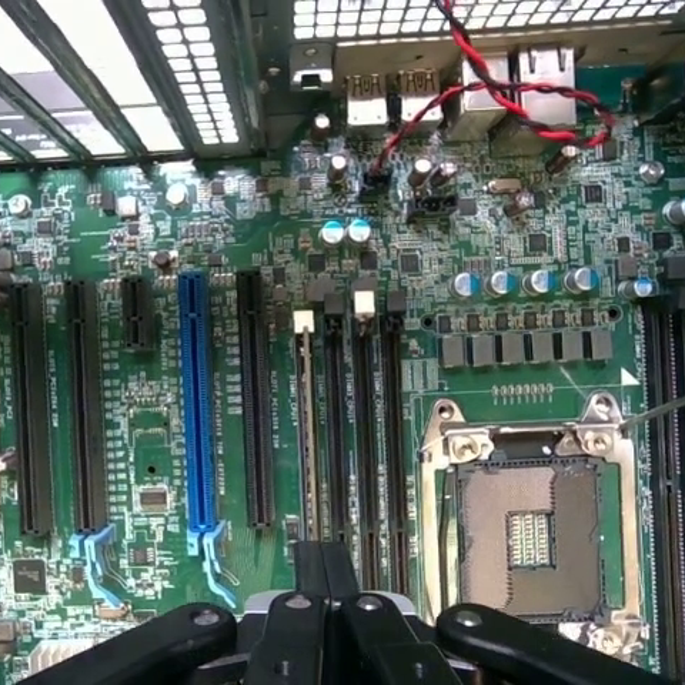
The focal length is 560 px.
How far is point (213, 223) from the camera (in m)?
0.206
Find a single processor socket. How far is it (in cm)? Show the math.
Location: (528, 535)
Edge pixels: (460, 544), (599, 538)
Apparent size = √((599 - 460)² + (544 - 538)²) = 139 px
Physical size ≈ 4.9 cm
Distance = focal length × physical size / apparent size = 560 × 4.9 / 139 = 19.7 cm
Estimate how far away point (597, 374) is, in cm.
20.0
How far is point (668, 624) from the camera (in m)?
0.195
